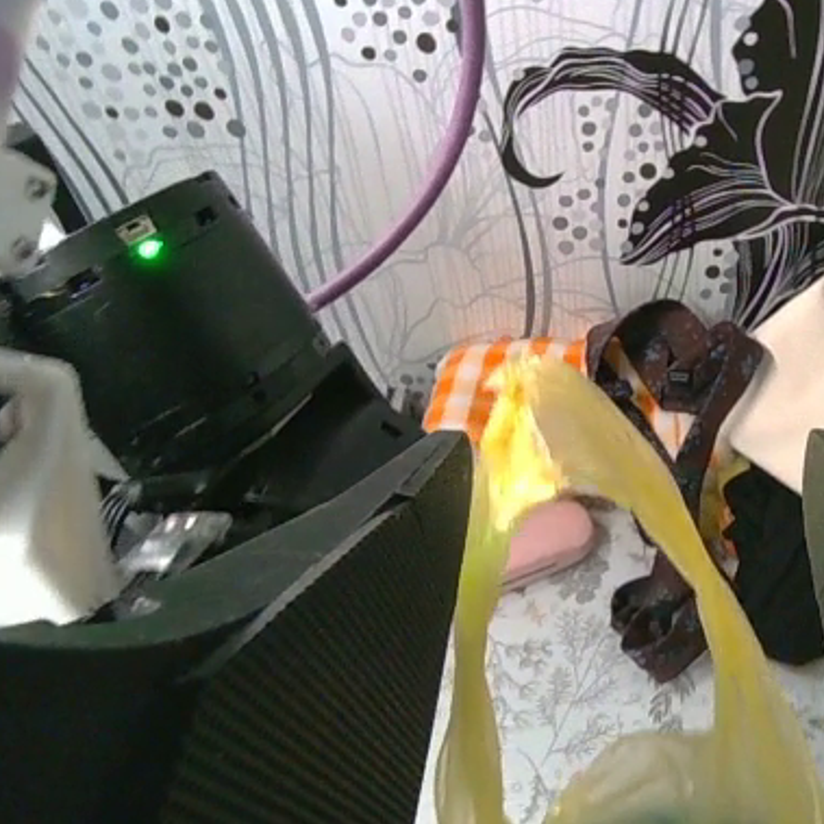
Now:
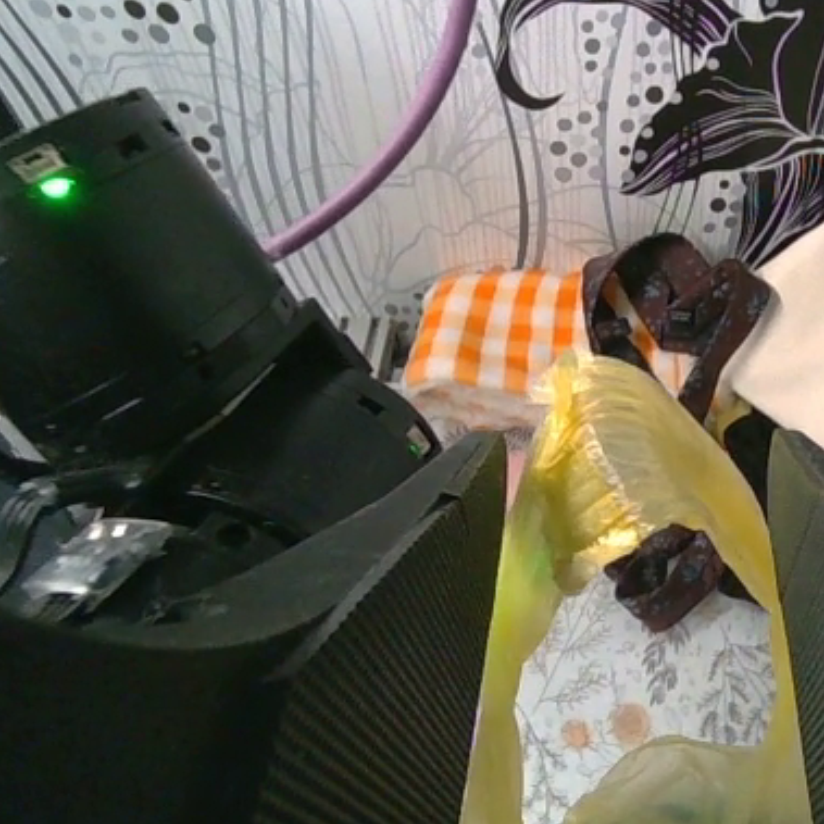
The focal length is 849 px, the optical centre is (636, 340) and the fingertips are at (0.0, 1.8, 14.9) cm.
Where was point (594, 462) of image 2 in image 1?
[529, 435]
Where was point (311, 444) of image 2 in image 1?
[343, 460]
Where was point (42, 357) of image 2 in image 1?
[132, 383]
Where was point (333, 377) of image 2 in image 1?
[361, 406]
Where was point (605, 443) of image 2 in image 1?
[537, 419]
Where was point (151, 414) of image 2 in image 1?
[214, 431]
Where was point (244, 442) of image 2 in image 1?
[288, 456]
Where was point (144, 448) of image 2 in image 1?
[208, 460]
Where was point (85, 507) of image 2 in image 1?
[163, 504]
